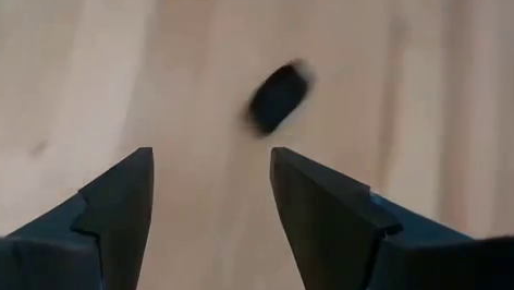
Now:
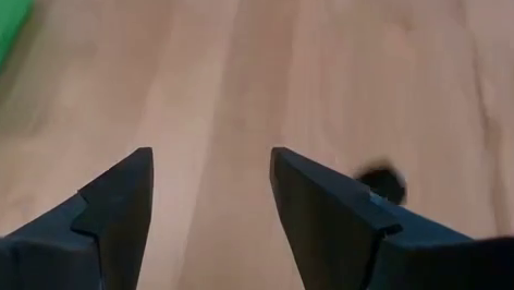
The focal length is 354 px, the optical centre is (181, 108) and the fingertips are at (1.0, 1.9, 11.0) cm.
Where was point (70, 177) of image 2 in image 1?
[12, 83]
